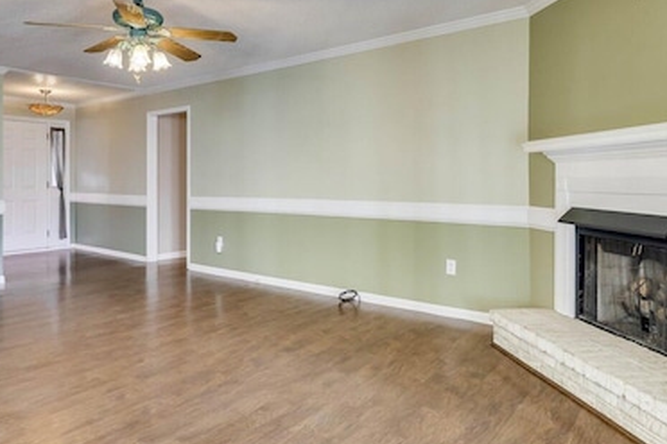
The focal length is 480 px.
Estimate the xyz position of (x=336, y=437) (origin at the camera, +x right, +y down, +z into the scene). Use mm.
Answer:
(-1, 1002, 2278)

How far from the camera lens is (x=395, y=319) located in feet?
13.6

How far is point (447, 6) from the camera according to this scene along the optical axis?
11.8ft

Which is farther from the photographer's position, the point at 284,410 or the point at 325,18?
the point at 325,18

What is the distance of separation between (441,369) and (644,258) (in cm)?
133

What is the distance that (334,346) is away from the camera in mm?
3487

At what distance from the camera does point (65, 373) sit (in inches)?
111

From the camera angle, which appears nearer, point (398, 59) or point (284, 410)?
point (284, 410)

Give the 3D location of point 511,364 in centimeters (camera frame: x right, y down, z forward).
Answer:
(112, 91, 323)

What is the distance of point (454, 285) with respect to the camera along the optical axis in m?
4.21

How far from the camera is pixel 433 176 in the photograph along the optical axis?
4.24m

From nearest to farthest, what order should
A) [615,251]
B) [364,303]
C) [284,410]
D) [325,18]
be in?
[284,410], [615,251], [325,18], [364,303]

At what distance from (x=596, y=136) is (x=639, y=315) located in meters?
1.06

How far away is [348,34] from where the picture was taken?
4230 mm

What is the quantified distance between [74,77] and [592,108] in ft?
18.0

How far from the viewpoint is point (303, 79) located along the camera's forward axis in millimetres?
4960

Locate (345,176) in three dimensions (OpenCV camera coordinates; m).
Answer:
(0.09, -0.46, 4.77)

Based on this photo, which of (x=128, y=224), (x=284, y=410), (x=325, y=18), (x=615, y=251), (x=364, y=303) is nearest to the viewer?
(x=284, y=410)

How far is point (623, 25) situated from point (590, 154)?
0.76 meters

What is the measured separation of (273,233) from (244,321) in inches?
59.9

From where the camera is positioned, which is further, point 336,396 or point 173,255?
point 173,255

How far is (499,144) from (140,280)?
163 inches

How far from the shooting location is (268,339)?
359 centimetres
